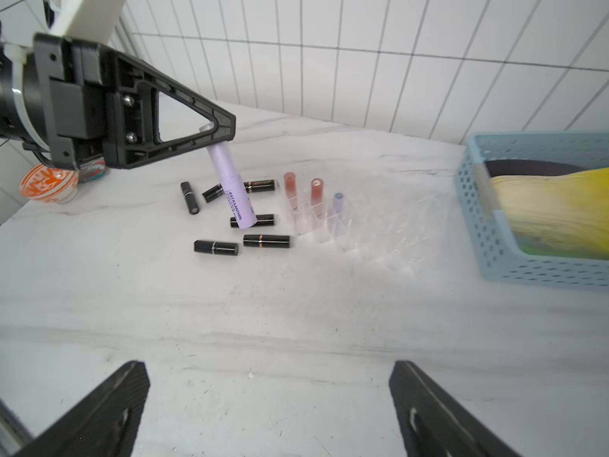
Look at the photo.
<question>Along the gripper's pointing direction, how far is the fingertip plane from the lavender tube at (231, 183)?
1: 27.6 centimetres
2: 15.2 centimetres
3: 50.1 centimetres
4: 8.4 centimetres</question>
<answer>2: 15.2 centimetres</answer>
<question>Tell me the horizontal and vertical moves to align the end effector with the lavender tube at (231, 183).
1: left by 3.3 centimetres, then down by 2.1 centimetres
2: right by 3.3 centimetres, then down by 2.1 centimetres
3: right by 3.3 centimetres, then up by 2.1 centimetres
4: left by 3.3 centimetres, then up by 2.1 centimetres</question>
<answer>4: left by 3.3 centimetres, then up by 2.1 centimetres</answer>
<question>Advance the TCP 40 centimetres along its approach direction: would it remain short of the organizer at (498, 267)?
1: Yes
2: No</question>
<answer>2: No</answer>
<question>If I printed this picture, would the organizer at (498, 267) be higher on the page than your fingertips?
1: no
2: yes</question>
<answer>2: yes</answer>
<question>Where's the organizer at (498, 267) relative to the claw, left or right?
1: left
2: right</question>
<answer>2: right</answer>
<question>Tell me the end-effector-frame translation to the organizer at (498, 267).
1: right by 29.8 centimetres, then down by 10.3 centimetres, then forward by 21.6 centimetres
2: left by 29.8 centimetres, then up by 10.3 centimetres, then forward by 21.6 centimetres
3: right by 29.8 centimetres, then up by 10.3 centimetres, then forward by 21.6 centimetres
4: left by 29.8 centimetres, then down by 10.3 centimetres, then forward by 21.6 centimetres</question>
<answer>1: right by 29.8 centimetres, then down by 10.3 centimetres, then forward by 21.6 centimetres</answer>
